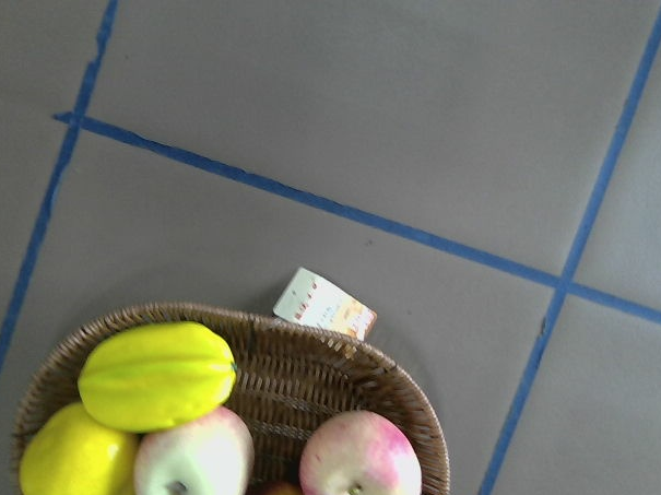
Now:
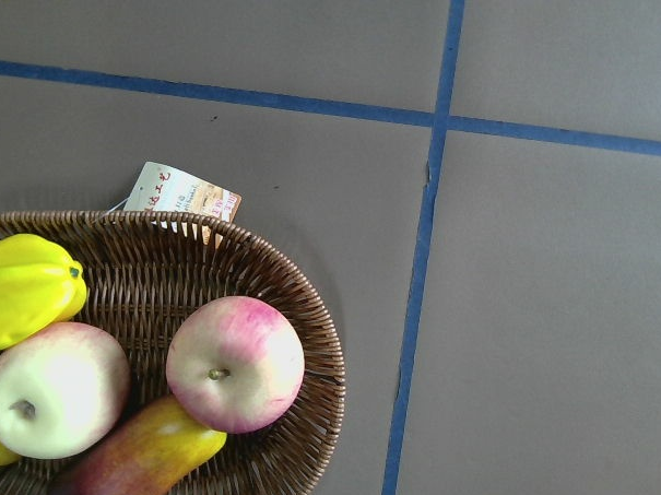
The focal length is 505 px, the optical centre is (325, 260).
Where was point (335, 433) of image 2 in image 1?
out of view
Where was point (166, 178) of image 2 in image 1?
[317, 288]
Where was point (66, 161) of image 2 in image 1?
[228, 250]
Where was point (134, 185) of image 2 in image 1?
[287, 286]
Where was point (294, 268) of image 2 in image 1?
[424, 398]
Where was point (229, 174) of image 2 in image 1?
[370, 292]
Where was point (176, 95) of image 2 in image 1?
[339, 214]
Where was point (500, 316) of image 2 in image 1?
[577, 461]
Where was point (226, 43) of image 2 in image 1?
[393, 178]
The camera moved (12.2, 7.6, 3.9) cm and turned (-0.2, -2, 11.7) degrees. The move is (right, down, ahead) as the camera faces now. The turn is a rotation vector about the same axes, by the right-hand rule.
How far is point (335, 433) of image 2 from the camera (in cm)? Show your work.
Same point in image 1: out of view, so can't triangulate
Depth by eye ≈ 32.5 cm
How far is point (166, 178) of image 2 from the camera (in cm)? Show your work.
Same point in image 1: (317, 288)
Lens distortion: small
Corrected for the turn = (317, 288) rotated by (0.2, 2, -11.7) degrees = (340, 285)
Parallax in x = 340 − 166 = 174 px
Pixels from centre = 340 − 325 = 15 px
Depth = (focal length × move right − pixels from centre × move ahead) / parallax = (505 × 12.2 − 15 × 3.9) / 174 = (6161 − 58.5) / 174 = 6102.5 / 174 = 35.1 cm
